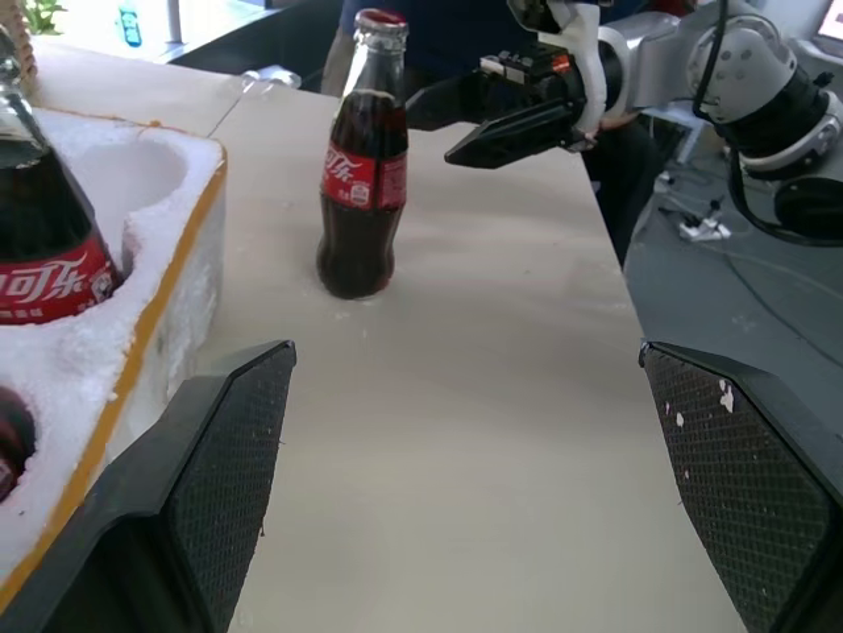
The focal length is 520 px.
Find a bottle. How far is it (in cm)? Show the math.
Location: (364, 177)
Opposite edges: (327, 152), (406, 156)
Span in the image = √((406 - 327)² + (156 - 152)²) = 79 px
Actual span ≈ 4.7 cm
Distance from the camera = focal length · actual span / span in the image = 520 · 4.7 / 79 = 30.9 cm
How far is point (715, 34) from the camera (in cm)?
32.4
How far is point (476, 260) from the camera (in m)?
0.420
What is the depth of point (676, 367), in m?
0.090
